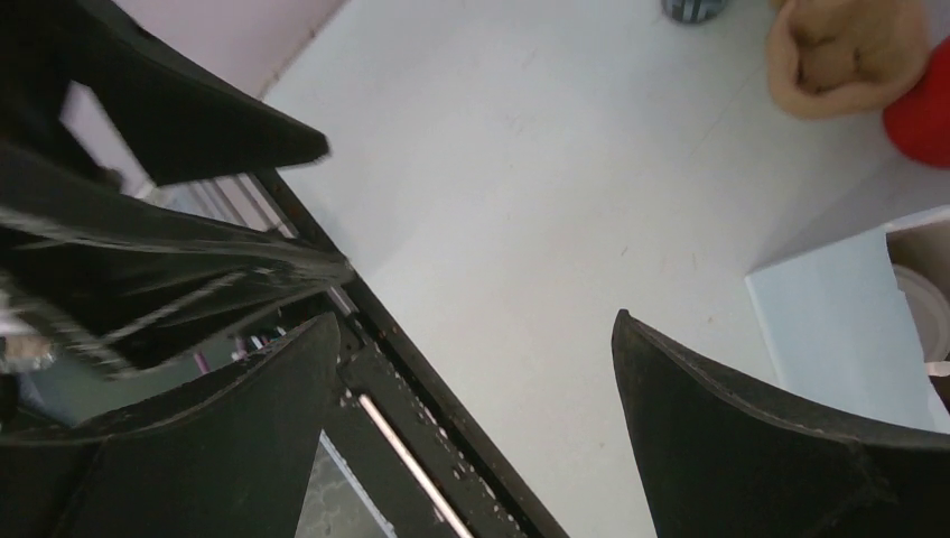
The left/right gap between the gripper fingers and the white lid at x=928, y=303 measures 30.2 cm right.
